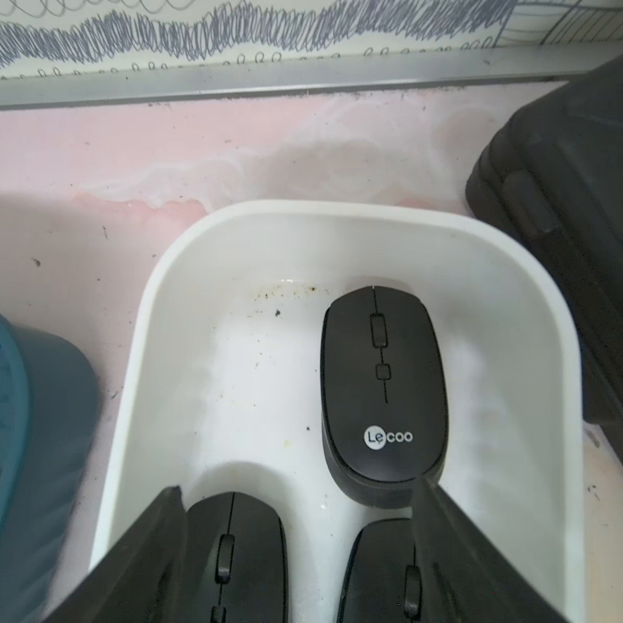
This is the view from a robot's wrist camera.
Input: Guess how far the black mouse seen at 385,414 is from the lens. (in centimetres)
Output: ~15.5 centimetres.
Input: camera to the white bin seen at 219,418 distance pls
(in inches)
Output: ~7.5 inches.
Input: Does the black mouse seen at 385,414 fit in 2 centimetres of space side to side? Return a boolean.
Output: False
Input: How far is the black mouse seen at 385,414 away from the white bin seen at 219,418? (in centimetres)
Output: ~8.9 centimetres.
